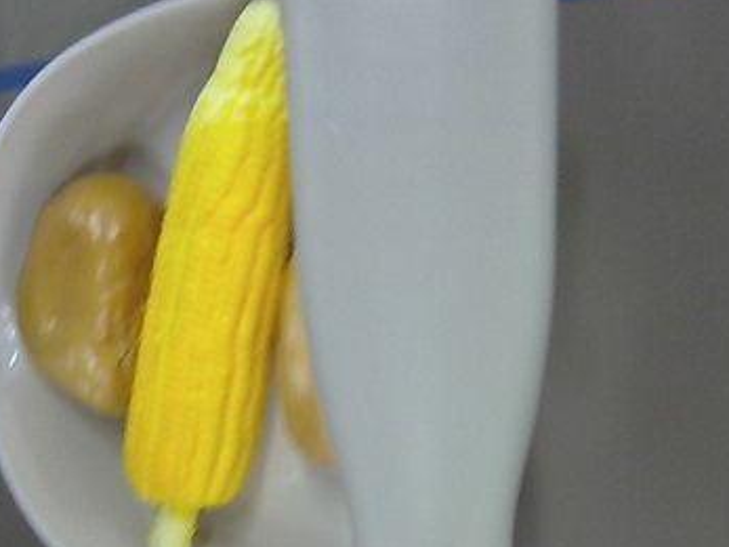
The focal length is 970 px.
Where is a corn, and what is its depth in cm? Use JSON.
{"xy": [204, 365], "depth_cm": 34.4}
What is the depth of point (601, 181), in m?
0.317
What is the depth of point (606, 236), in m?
0.319
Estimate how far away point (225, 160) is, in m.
0.337
